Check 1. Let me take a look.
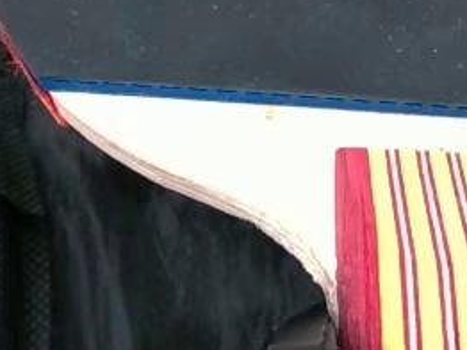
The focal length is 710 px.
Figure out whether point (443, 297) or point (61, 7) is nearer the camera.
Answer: Point (443, 297)
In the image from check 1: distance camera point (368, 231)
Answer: Approximately 93 mm
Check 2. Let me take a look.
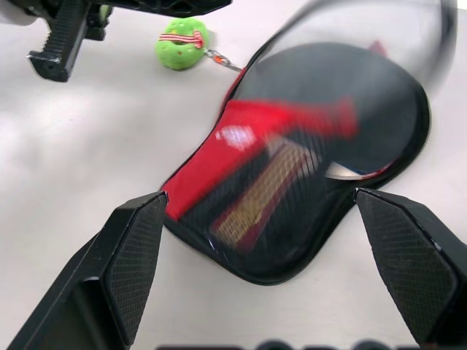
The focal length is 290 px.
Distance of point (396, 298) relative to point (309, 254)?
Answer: Approximately 127 mm
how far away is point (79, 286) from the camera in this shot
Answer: Approximately 57 mm
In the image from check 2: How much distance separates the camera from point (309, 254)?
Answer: Approximately 204 mm
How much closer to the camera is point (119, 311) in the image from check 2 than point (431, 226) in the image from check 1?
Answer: 28 mm
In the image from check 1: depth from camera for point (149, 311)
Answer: Approximately 122 mm
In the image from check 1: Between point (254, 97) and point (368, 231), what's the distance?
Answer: Approximately 30 mm
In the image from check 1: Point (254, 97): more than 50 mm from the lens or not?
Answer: Yes
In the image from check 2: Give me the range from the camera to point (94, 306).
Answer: Approximately 59 mm
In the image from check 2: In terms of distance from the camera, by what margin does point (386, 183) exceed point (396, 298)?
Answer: Approximately 155 mm
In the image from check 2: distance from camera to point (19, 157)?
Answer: Approximately 259 mm
